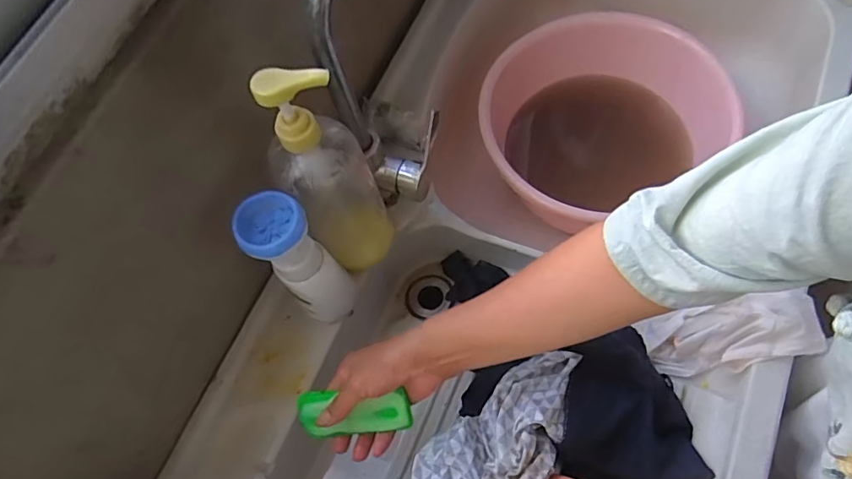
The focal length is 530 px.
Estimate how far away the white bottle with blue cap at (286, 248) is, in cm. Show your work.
Endpoints: (240, 203), (353, 308)
True size ≈ 15.7 cm
Size in pixels = sqrt((353 - 240)^2 + (308 - 203)^2) = 154 px
Depth = focal length * true size / size in pixels = 530 * 15.7 / 154 = 54.0 cm
